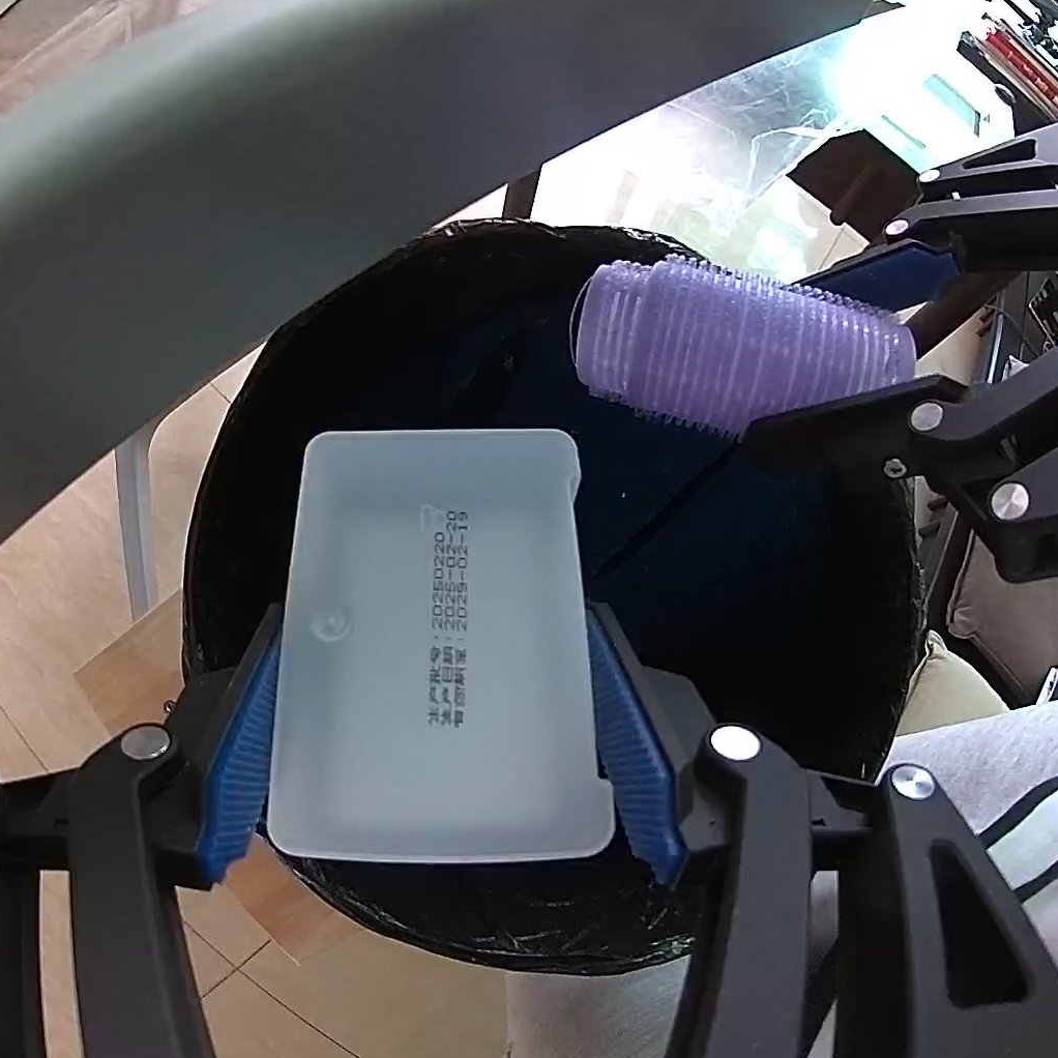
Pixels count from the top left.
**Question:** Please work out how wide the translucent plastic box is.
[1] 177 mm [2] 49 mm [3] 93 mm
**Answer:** [2] 49 mm

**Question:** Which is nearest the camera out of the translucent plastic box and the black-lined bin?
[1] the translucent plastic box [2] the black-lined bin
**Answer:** [1] the translucent plastic box

